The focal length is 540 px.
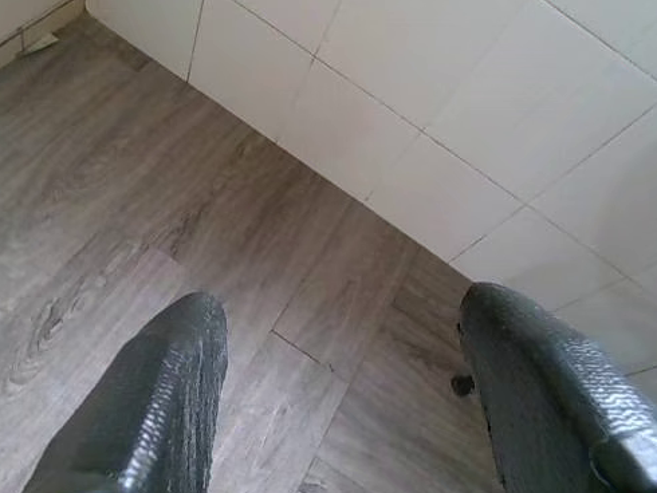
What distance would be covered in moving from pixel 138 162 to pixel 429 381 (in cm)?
59.6

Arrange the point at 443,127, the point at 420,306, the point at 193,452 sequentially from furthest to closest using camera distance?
1. the point at 420,306
2. the point at 443,127
3. the point at 193,452

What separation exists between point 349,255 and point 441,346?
0.225m

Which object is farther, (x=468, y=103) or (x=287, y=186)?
(x=287, y=186)

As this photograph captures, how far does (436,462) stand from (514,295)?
83.8 centimetres

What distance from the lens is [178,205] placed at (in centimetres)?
85.6

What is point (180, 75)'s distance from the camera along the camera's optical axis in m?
0.990

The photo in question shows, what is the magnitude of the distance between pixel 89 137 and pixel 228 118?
0.811ft

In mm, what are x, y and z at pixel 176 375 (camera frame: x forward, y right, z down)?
(67, -19, 16)

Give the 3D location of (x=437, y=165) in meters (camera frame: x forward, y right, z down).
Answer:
(0.880, 0.173, -0.129)

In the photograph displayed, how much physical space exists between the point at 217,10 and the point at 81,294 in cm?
47.7

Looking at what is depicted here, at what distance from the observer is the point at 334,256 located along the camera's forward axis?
0.944 metres

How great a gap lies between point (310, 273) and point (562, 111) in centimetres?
43.8

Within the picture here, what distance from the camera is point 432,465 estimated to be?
2.764 feet

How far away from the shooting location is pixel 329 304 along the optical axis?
895 mm

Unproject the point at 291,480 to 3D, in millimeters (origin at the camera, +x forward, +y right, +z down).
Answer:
(741, -51, 326)

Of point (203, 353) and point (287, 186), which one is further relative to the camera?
point (287, 186)

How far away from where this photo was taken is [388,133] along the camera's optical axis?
876mm

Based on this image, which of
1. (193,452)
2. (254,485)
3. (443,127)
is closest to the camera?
(193,452)

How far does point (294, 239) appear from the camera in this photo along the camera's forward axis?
3.041 feet

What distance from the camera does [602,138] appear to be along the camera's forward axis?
2.405ft

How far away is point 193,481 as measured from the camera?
0.240 ft

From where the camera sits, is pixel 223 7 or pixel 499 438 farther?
pixel 223 7
